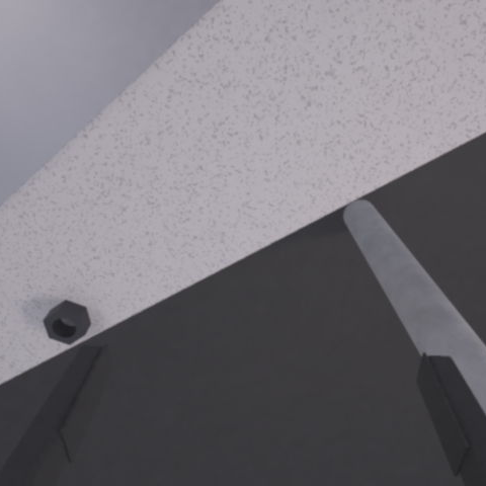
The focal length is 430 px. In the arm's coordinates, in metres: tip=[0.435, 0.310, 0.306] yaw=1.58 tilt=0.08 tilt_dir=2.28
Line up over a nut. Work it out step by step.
Nut: pixel (64, 329)
Where the gripper would land: (250, 154)
Error right in the picture ~ -0.164 m
Error up in the picture ~ -0.155 m
Picture right, in the arm's axes = (cos(yaw), sin(yaw)) = (cos(1.58), sin(1.58)) = (-0.009, 1.000)
Picture up, in the arm's axes = (-sin(yaw), cos(yaw)) = (-1.000, -0.009)
Move = error right * picture right + error up * picture up = -0.164 * (-0.009, 1.000) + (-0.155) * (-1.000, -0.009) = (0.156, -0.163) m
New position = tip + move = (0.435, 0.310) + (0.156, -0.163) = (0.591, 0.147) m
Length of the move = sqrt(0.156**2 + (-0.163)**2) = 0.226 m
Already lined up (within 0.02 m)? 0.226 >= 0.02, so no
